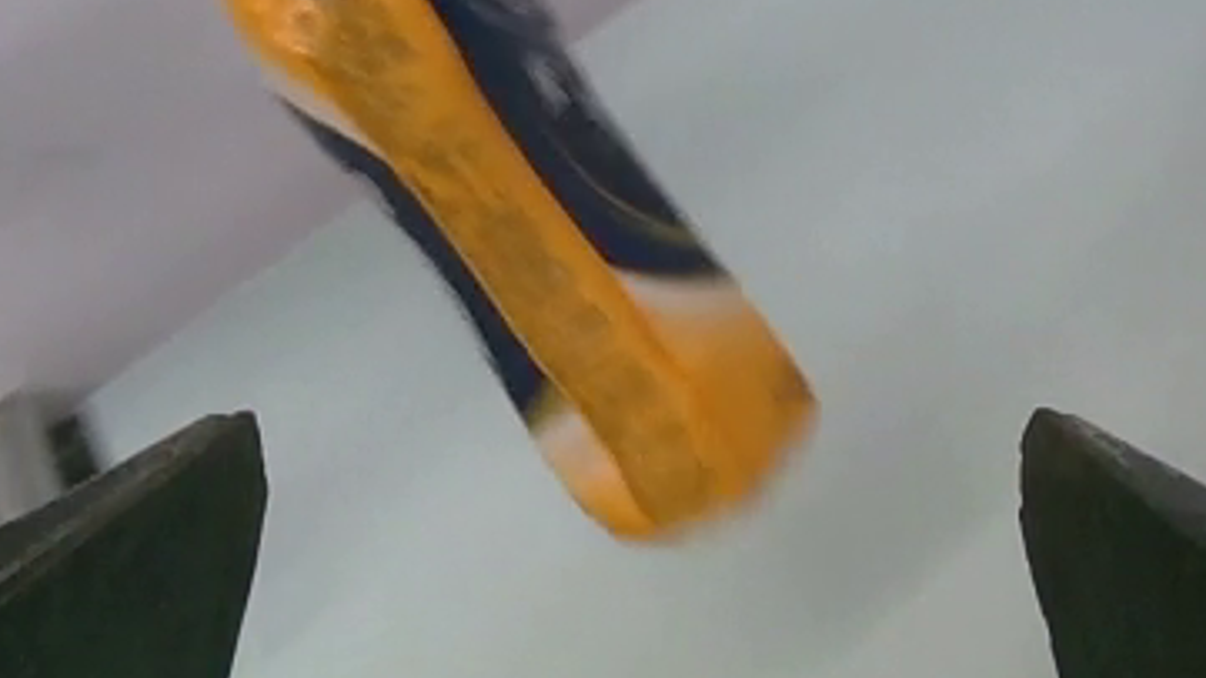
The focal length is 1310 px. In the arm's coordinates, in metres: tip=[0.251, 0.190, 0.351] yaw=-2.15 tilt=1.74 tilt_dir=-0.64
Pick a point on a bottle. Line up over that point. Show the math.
Bottle: at (385, 5)
Going straight down, the gripper lands: below the image
Offset right in the image ≈ -0.059 m
Offset up in the image ≈ 0.143 m
Image right, in the arm's axes = (cos(yaw), sin(yaw)) = (cos(-2.15), sin(-2.15)) = (-0.547, -0.837)
Image up, in the arm's axes = (-sin(yaw), cos(yaw)) = (0.837, -0.547)
Move = offset right × image right + offset up × image up = -0.059 × (-0.547, -0.837) + 0.143 × (0.837, -0.547) = (0.152, -0.029) m
Target = tip + move = (0.251, 0.190) + (0.152, -0.029) = (0.403, 0.161) m
Distance to move = √(0.152² + (-0.029)²) = 0.155 m
Lined up to begin with (within 0.02 m)? 0.155 ≥ 0.02, so no
